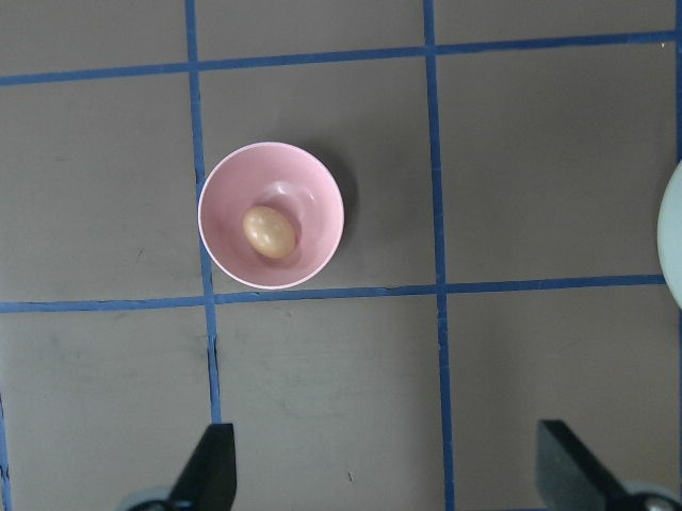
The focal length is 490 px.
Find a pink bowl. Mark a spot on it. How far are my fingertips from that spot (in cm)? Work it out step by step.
Where the fingertips would meet: pixel (382, 433), depth ≈ 16.0 cm
Pink bowl: pixel (273, 175), depth ≈ 48.7 cm
Forward = object depth - fingertip depth = 48.7 - 16.0 = 32.7 cm
Right of the fingertips ≈ -8.3 cm
Down from the fingertips ≈ -13.7 cm
Total distance = sqrt(forward^2 + right^2 + down^2) = sqrt(32.7^2 + (-8.3)^2 + (-13.7)^2) = 36.4 cm
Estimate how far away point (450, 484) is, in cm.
51.3
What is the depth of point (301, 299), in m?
0.511
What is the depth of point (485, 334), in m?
0.503
